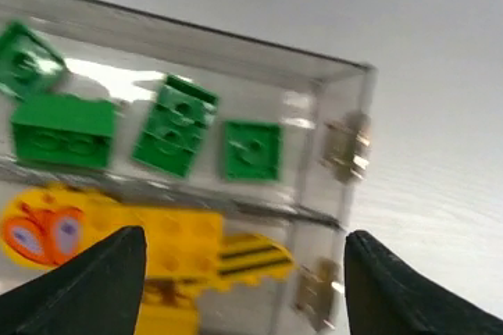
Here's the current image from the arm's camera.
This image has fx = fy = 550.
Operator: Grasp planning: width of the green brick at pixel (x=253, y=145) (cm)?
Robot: 3.1 cm.
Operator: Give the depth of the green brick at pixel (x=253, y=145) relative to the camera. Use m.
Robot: 0.295 m.
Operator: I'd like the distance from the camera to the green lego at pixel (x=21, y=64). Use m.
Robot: 0.258 m.
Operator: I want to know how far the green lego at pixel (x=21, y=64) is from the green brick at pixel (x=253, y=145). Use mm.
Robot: 122 mm.
